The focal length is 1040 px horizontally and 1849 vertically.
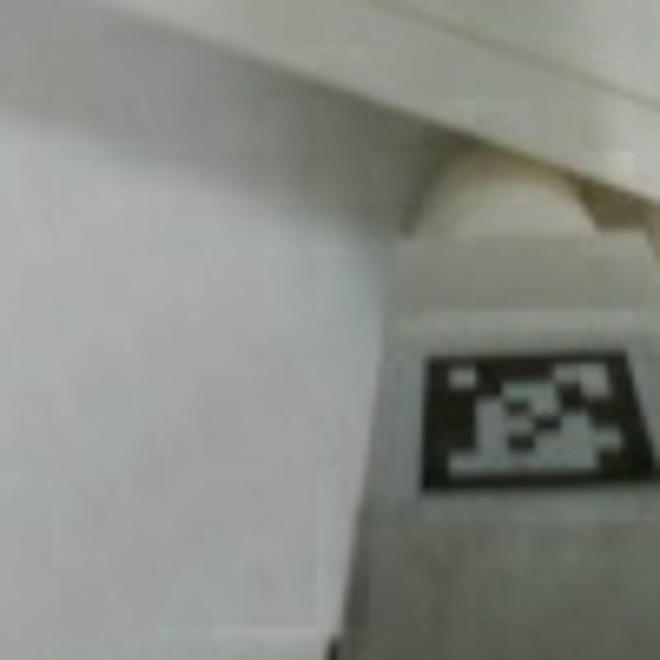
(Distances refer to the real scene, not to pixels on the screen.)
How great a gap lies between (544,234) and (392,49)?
0.024 meters

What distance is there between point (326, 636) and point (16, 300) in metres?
0.054

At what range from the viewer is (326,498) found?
0.541ft

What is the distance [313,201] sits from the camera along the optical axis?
0.158 metres

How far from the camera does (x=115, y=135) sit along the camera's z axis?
6.23 inches

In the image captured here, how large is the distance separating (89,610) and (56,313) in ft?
0.087

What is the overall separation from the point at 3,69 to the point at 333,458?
5.7 cm

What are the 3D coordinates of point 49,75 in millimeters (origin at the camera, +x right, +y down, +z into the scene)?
(-40, -21, 158)

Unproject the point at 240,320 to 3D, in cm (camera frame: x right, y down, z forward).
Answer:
(-1.3, -0.1, 16.1)

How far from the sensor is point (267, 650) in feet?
0.553

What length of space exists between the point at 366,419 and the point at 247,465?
18mm

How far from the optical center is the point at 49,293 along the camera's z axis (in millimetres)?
162

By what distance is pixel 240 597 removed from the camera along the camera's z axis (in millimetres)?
168

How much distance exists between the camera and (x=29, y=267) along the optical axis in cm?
16.2

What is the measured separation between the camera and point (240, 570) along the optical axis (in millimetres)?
167

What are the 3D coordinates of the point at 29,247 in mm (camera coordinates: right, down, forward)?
(-43, -7, 161)

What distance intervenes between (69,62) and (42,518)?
3.9cm

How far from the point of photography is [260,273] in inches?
6.31
